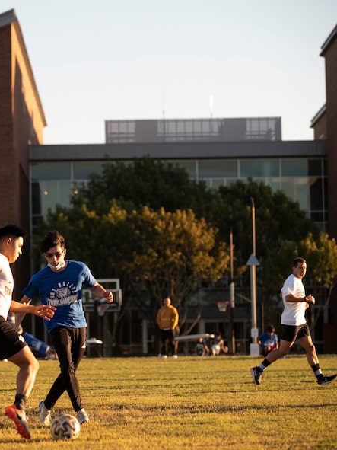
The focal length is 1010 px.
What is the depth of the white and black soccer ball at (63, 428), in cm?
943.0
